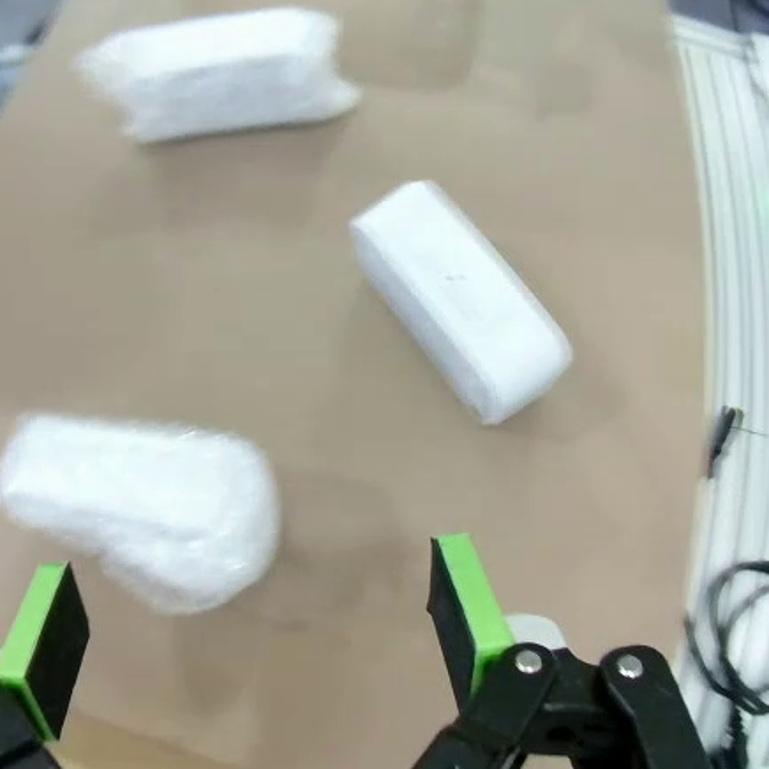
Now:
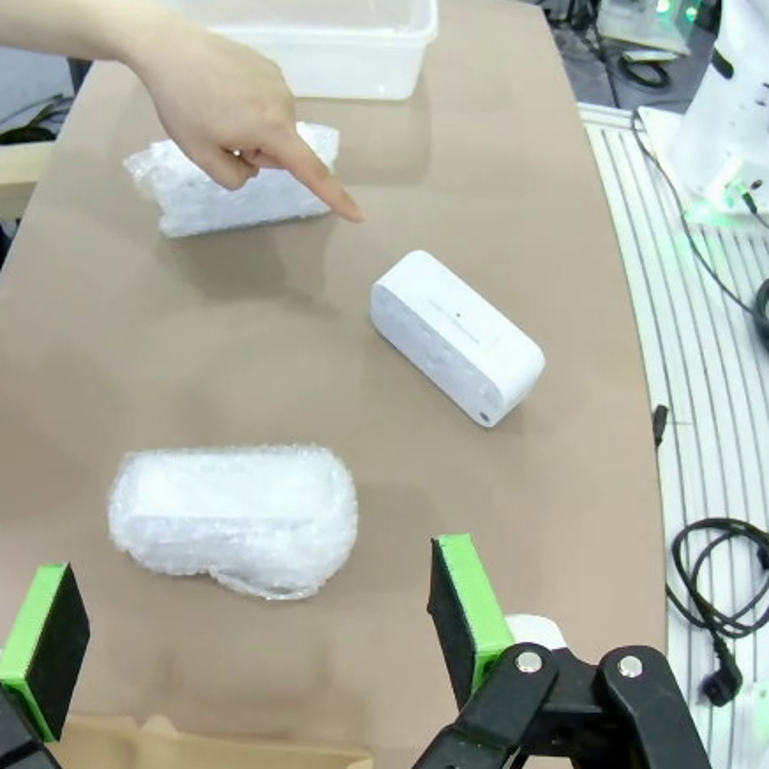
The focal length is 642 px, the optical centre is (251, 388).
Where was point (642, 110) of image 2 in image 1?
[757, 37]
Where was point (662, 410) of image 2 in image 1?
[731, 413]
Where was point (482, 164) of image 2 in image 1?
[540, 74]
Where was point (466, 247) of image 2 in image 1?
[502, 178]
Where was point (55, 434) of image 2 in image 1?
out of view
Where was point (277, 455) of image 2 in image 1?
[177, 444]
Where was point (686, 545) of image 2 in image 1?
[728, 590]
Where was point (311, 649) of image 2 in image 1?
[216, 664]
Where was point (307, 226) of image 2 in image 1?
[303, 135]
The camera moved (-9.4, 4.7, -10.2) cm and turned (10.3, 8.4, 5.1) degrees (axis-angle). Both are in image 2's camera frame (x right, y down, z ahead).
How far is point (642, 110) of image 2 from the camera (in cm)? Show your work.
In image 1: (757, 37)
Lens distortion: too large to triangulate
Depth ≈ 80.2 cm
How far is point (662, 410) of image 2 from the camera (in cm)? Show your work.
In image 1: (731, 413)
Lens distortion: too large to triangulate
Depth ≈ 58.2 cm
